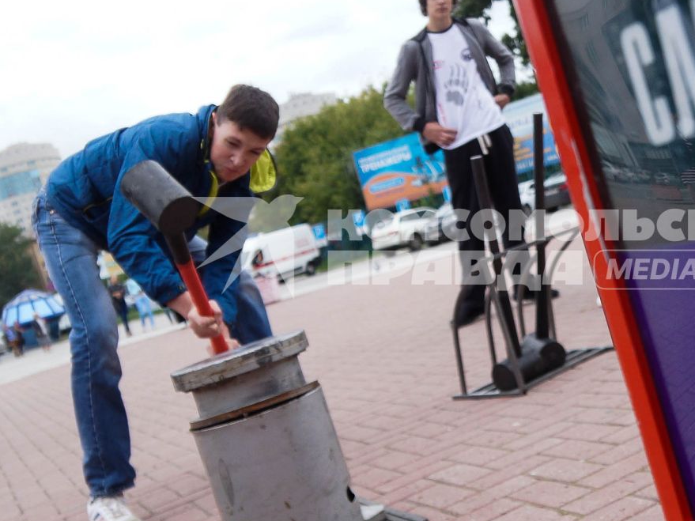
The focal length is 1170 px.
Looking at this photo, what's the depth of the metal anvil cylinder? Reply in plain English. Close to 292 cm.
How far is the sledgehammer at x=170, y=224 from me, looking through this camera? Reply in plain English. It's 291 cm away.
Depth estimate for the spot at pixel x=641, y=30, please. Reply in plain English. Maybe 138 cm.
Which one is more distant from the lens: the spot at pixel x=246, y=486 or the spot at pixel x=653, y=375? Reply in plain English. The spot at pixel x=246, y=486 is further.
From where this photo was taken, how far away is the spot at pixel x=279, y=402? Reply in plain English. Somewhere near 290 cm.
